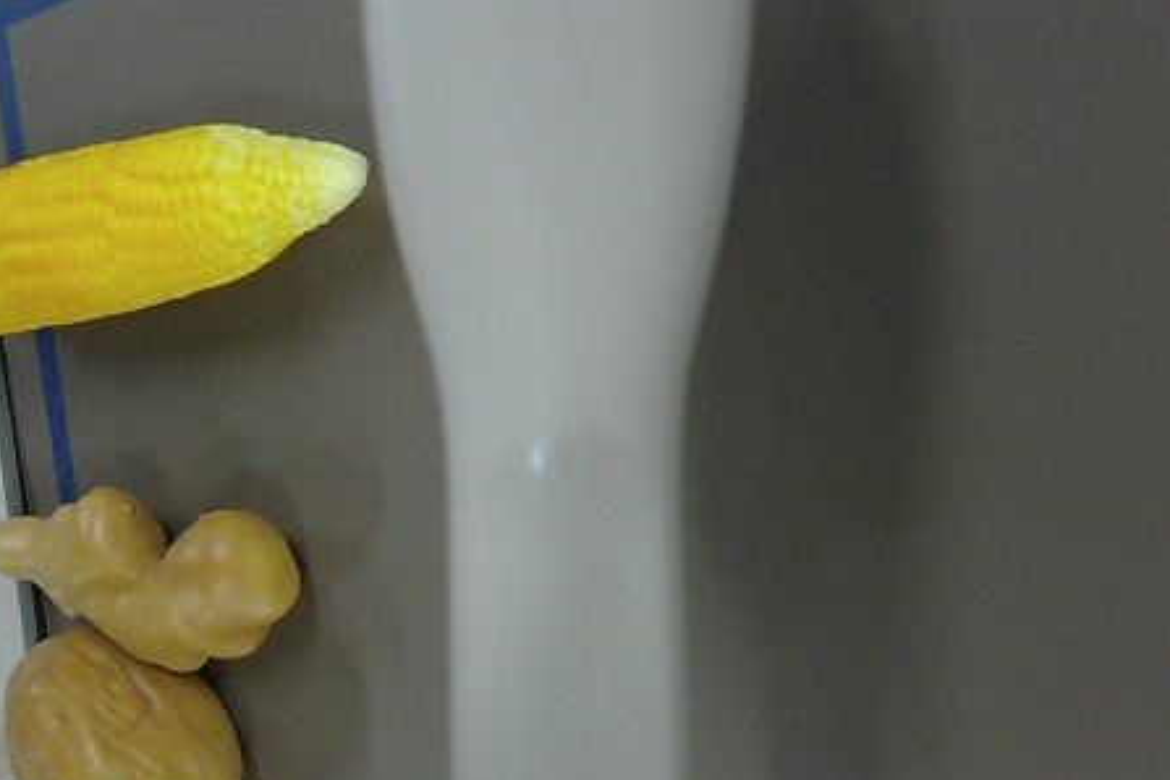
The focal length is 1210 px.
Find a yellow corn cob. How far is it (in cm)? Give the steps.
Position in the image: (116, 226)
Endpoints: (105, 146), (137, 307)
Apparent span = √((137 - 105)² + (307 - 146)²) = 164 px
True span ≈ 4.4 cm
Distance = focal length × true span / apparent span = 1210 × 4.4 / 164 = 32.5 cm
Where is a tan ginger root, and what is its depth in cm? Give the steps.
Position in the image: (202, 598)
Endpoints: (126, 651), (151, 514)
Apparent span = √((151 - 126)² + (651 - 514)²) = 139 px
True span ≈ 4.2 cm
Distance = focal length × true span / apparent span = 1210 × 4.2 / 139 = 36.6 cm
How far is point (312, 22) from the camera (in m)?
0.327
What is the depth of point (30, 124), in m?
0.405
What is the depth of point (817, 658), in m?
0.267
